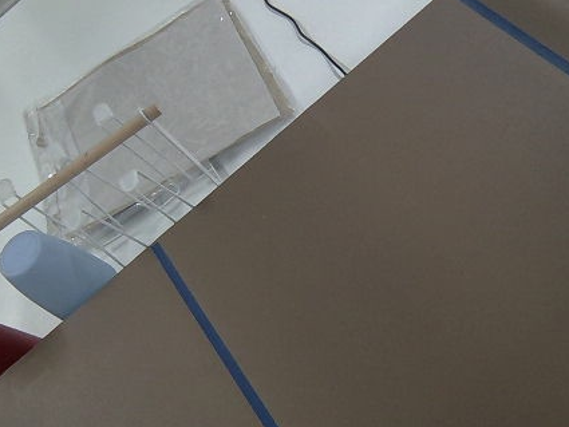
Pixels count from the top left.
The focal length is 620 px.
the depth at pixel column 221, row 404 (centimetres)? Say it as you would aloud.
fifty-four centimetres
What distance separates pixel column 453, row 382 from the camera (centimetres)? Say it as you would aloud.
forty-seven centimetres
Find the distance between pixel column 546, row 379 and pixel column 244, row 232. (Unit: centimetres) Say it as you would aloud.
thirty-one centimetres
